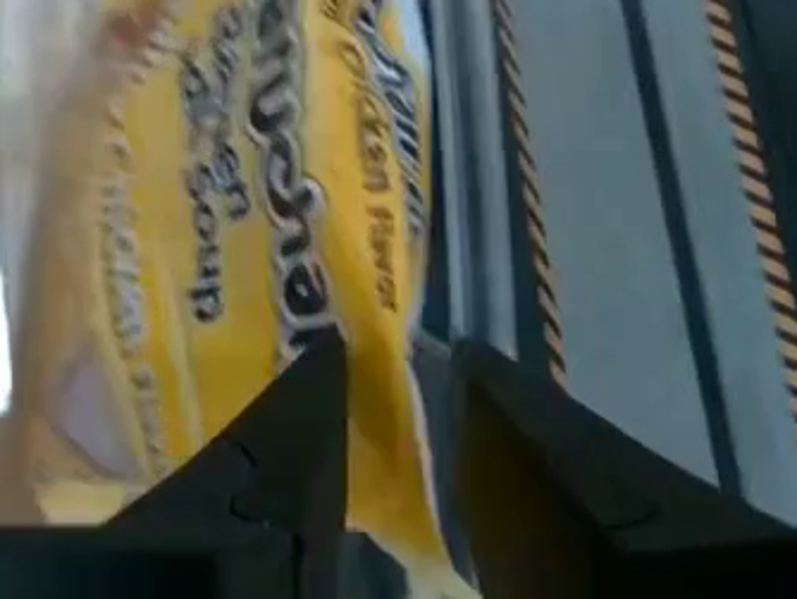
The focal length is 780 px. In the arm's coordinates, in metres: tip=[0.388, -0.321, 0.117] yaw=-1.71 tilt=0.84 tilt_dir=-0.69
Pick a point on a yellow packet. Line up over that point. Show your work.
Yellow packet: at (230, 235)
Spot straight below the gripper: (401, 374)
Offset right in the image ≈ -0.015 m
Offset up in the image ≈ 0.026 m
Image right, in the arm's axes = (cos(yaw), sin(yaw)) = (cos(-1.71), sin(-1.71)) = (-0.139, -0.990)
Image up, in the arm's axes = (-sin(yaw), cos(yaw)) = (0.990, -0.139)
Move = offset right × image right + offset up × image up = -0.015 × (-0.139, -0.990) + 0.026 × (0.990, -0.139) = (0.028, 0.011) m
Target = tip + move = (0.388, -0.321) + (0.028, 0.011) = (0.416, -0.310) m
Length of the move = √(0.028² + 0.011²) = 0.030 m
Lined up already (within 0.02 m)? 0.030 ≥ 0.02, so no
